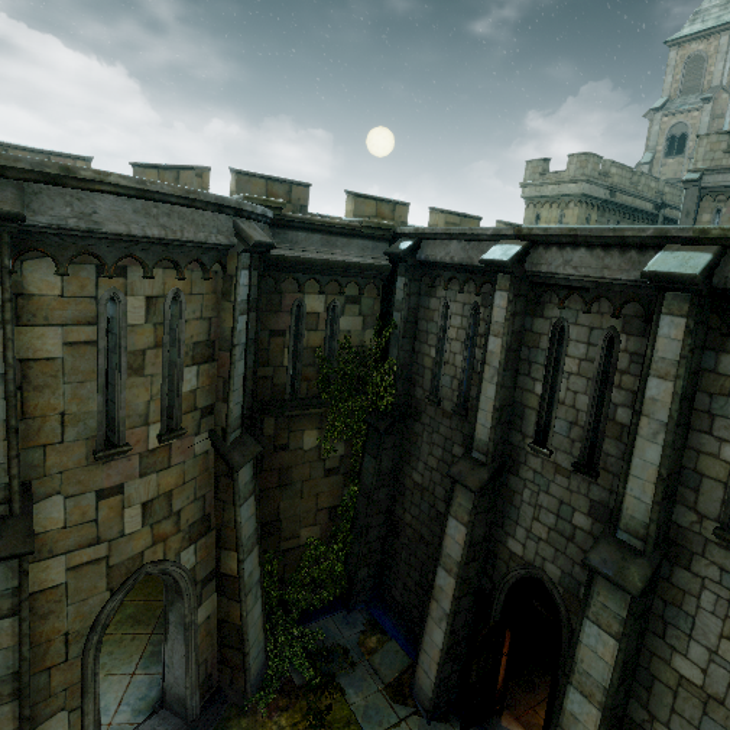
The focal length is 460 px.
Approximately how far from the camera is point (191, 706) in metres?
9.85

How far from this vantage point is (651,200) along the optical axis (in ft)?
85.2

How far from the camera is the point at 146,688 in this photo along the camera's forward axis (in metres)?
10.8

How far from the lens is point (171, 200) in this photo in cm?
705

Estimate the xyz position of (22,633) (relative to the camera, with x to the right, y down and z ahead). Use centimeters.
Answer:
(-462, 361, 679)

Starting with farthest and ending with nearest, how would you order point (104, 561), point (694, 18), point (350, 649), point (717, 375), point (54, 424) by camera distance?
point (694, 18)
point (350, 649)
point (104, 561)
point (54, 424)
point (717, 375)

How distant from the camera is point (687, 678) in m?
6.91

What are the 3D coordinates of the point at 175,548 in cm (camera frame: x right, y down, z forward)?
(-345, 332, 894)

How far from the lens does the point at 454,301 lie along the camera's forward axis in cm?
1080

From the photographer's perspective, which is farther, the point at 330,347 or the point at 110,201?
the point at 330,347

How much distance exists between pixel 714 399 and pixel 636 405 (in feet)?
3.24

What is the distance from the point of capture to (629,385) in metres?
7.44

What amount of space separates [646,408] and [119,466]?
827cm

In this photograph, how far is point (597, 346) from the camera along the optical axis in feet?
25.7

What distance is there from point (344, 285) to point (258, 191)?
4460mm

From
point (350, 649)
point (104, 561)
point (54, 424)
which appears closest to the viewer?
point (54, 424)

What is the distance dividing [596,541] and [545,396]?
2.60m

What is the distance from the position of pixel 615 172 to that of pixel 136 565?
27.0 metres

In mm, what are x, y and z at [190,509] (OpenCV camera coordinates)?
(-3286, 2693, 9155)

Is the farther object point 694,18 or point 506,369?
point 694,18

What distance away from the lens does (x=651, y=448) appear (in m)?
6.78

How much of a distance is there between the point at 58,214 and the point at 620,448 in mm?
9080

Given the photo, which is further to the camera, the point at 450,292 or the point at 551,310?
the point at 450,292
